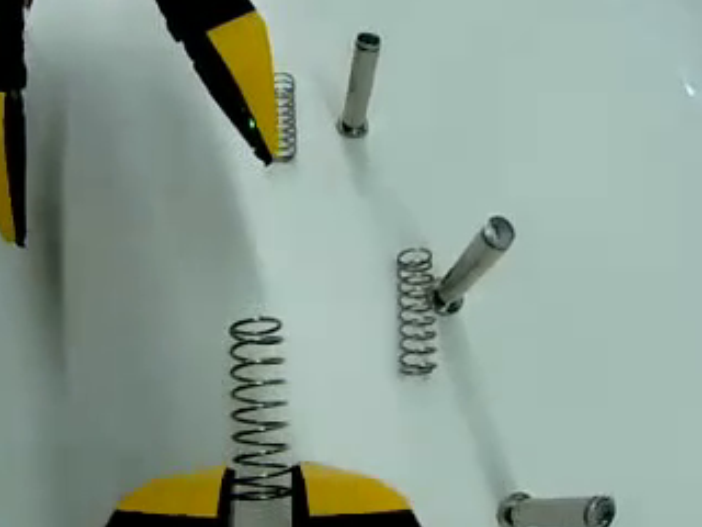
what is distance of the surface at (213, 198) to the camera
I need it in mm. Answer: 203 millimetres
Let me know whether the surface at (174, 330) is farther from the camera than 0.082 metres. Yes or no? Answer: Yes
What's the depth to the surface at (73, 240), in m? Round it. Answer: 0.18 metres
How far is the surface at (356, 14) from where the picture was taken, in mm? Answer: 286 millimetres
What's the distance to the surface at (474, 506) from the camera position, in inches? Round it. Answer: 6 inches
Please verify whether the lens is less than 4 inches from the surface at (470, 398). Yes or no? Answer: No
